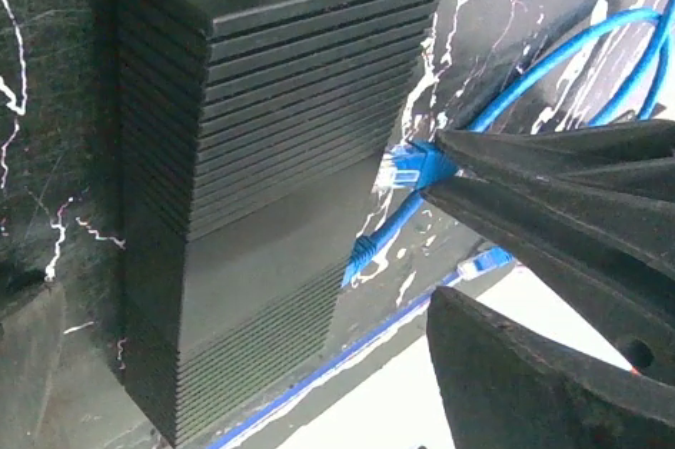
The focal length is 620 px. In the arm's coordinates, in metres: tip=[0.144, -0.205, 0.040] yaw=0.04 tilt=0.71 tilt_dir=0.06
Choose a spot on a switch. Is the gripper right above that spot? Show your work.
Switch: at (258, 162)
Going straight down, the gripper lands at: (231, 286)
Offset right in the image ≈ 0.007 m
Offset up in the image ≈ 0.037 m
Image right, in the arm's axes = (cos(yaw), sin(yaw)) = (cos(0.04), sin(0.04)) = (0.999, 0.040)
Image up, in the arm's axes = (-sin(yaw), cos(yaw)) = (-0.040, 0.999)
Move = offset right × image right + offset up × image up = 0.007 × (0.999, 0.040) + 0.037 × (-0.040, 0.999) = (0.006, 0.037) m
Goal = tip + move = (0.144, -0.205) + (0.006, 0.037) = (0.150, -0.168) m
Length of the move = √(0.006² + 0.037²) = 0.037 m
Lined up (within 0.02 m)? 0.037 ≥ 0.02, so no
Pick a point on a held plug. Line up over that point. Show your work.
Held plug: at (401, 168)
Going straight down, the gripper lands at: (231, 286)
Offset right in the image ≈ 0.071 m
Offset up in the image ≈ -0.008 m (measured in the arm's xy plane; from this camera angle, the point appears above the landing spot)
Image right, in the arm's axes = (cos(yaw), sin(yaw)) = (cos(0.04), sin(0.04)) = (0.999, 0.040)
Image up, in the arm's axes = (-sin(yaw), cos(yaw)) = (-0.040, 0.999)
Move = offset right × image right + offset up × image up = 0.071 × (0.999, 0.040) + (-0.008) × (-0.040, 0.999) = (0.071, -0.005) m
Goal = tip + move = (0.144, -0.205) + (0.071, -0.005) = (0.215, -0.210) m
Length of the move = √(0.071² + (-0.005)²) = 0.071 m
Already lined up (within 0.02 m)? 0.071 ≥ 0.02, so no
